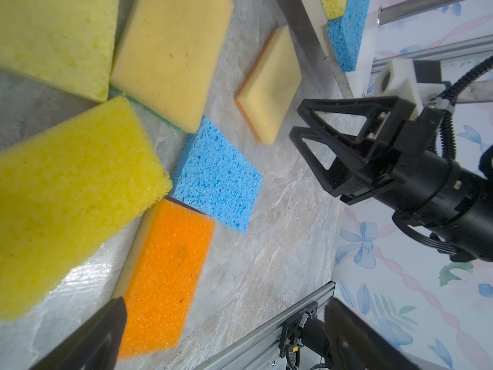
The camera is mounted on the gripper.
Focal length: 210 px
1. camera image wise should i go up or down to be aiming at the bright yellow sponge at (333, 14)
up
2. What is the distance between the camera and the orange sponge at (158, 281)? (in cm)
16.8 centimeters
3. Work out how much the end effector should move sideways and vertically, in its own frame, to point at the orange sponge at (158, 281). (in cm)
left: 5.2 centimeters, down: 4.9 centimeters
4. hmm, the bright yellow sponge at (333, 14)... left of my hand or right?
right
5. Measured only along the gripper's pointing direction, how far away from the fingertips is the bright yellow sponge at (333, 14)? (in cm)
21.1 centimeters
